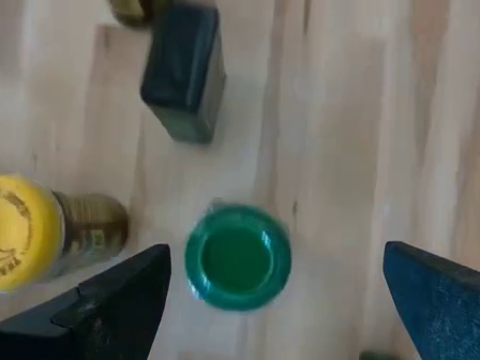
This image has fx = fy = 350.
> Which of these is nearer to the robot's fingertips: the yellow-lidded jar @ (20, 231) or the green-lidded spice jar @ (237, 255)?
The green-lidded spice jar.
